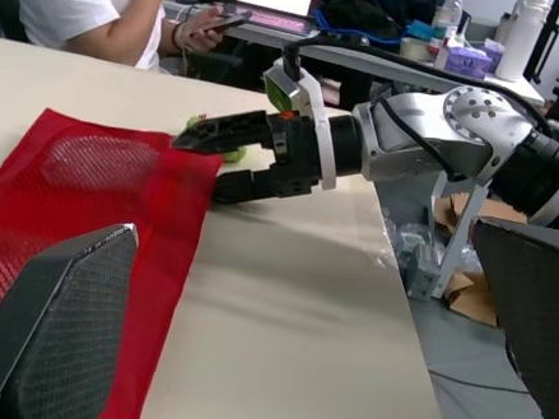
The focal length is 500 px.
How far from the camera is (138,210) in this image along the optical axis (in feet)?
1.161

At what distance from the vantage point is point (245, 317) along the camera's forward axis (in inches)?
12.06

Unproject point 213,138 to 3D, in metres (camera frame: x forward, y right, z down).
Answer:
(0.364, -0.049, -0.052)

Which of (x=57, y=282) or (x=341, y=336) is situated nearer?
(x=57, y=282)

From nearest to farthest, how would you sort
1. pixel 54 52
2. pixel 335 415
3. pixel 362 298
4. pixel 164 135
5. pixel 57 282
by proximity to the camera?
pixel 57 282 < pixel 335 415 < pixel 362 298 < pixel 164 135 < pixel 54 52

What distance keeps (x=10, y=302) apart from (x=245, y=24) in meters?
1.203

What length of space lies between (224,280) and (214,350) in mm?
60

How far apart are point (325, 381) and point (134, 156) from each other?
239 millimetres

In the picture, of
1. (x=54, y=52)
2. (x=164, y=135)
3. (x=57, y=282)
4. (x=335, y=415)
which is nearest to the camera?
(x=57, y=282)

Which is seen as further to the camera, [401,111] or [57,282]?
[401,111]

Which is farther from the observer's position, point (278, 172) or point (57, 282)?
point (278, 172)

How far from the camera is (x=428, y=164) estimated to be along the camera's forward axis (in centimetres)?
37.0

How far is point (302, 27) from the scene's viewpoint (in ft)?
4.343

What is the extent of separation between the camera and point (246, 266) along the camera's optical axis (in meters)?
0.348

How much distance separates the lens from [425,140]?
346mm

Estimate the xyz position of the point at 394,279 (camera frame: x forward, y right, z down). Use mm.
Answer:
(375, 84, 52)

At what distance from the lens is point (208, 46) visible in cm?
105.7

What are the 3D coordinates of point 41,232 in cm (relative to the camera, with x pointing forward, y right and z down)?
(31.2, -15.2, 1.5)

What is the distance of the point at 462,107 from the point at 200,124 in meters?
0.191

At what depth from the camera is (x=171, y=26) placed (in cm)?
108.6

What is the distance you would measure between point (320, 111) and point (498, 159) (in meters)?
0.131

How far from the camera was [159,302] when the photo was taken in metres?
0.292

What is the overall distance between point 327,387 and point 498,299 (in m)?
0.197
